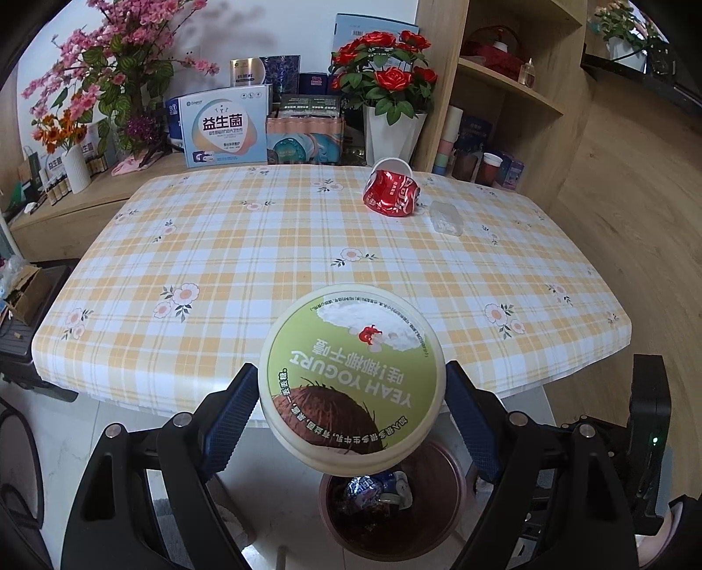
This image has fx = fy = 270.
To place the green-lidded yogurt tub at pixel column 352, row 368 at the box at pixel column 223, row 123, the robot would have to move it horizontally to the left in the image.
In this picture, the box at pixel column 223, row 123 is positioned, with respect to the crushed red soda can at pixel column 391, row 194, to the left.
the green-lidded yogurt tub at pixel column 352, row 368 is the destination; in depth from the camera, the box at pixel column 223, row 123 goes closer
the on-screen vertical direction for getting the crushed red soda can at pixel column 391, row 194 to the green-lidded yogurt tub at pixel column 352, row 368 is down
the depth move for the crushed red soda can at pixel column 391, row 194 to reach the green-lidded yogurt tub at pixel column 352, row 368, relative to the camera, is closer
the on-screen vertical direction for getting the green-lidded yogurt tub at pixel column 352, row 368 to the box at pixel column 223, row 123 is up
